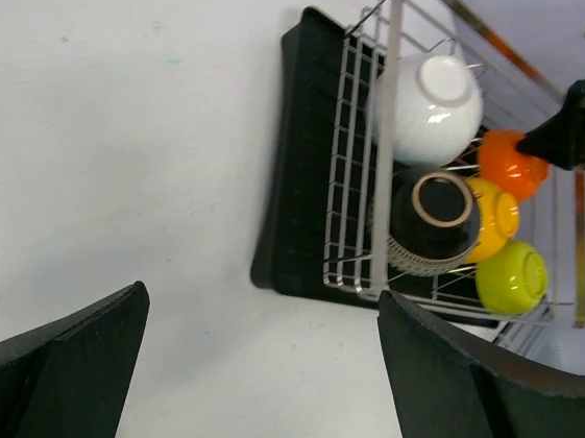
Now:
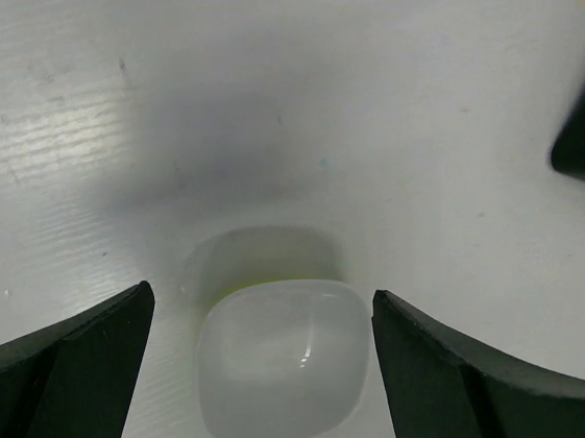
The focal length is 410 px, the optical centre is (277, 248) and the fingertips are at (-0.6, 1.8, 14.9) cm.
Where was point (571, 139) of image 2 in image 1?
[258, 261]
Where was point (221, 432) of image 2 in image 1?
out of view
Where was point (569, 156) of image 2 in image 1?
[258, 275]
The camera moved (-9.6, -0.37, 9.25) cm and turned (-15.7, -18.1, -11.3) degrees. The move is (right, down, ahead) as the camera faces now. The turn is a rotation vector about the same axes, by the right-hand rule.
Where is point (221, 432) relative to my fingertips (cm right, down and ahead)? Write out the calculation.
In image 1: out of view, so can't triangulate
Estimated depth ≈ 22.4 cm
Right of the camera = (x - centre x) · depth / focal length = (221 - 277) · 22.4 / 410 = -3.1 cm
Down from the camera = (y - centre y) · depth / focal length = (432 - 248) · 22.4 / 410 = 10.1 cm
From the fingertips = (right, down, depth) - fingertips = (-3.1, 10.1, 22.4) - (-0.6, 1.8, 14.9) = (-2.5, 8.3, 7.5) cm
Is that point where the fingertips would close? no
